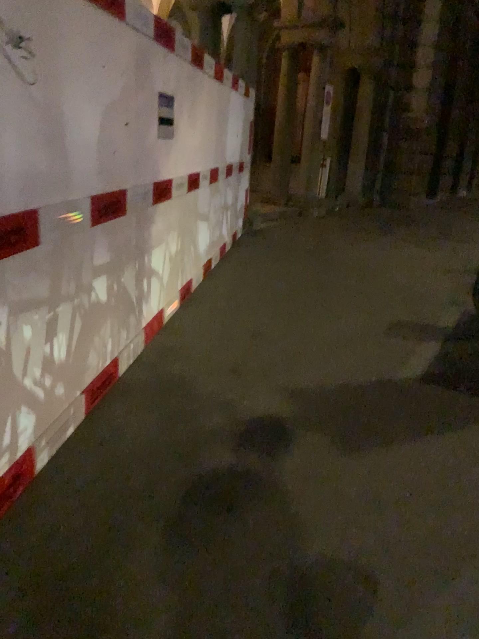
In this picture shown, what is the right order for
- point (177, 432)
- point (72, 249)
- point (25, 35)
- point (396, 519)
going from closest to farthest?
1. point (25, 35)
2. point (396, 519)
3. point (72, 249)
4. point (177, 432)

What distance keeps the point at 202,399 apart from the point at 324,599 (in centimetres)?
144

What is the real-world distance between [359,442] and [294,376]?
782mm

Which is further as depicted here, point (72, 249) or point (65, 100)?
point (72, 249)

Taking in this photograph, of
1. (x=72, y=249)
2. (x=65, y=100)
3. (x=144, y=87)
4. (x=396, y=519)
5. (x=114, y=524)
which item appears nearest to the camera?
(x=65, y=100)

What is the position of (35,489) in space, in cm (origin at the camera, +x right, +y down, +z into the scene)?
(-85, 74, 220)

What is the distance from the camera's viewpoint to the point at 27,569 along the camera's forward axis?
1798 mm

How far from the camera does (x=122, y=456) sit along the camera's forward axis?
8.03ft

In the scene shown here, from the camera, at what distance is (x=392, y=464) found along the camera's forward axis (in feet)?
8.36

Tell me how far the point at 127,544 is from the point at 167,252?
2.59m

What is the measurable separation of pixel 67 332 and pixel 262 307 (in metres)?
2.44

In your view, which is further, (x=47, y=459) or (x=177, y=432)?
(x=177, y=432)

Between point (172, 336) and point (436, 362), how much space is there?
1.94 meters

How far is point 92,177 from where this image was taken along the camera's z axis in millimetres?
2443

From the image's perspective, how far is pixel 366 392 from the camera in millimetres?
3303

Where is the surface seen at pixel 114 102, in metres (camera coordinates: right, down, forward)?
(-0.66, -1.12, 2.81)

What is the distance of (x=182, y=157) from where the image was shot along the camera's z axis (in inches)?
168

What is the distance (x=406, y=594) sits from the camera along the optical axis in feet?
5.93

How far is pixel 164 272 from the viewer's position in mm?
4180

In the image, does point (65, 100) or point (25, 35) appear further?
point (65, 100)

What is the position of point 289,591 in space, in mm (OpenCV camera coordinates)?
(172, 942, 1781)

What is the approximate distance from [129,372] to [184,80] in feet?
7.73

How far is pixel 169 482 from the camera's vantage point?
2.30m
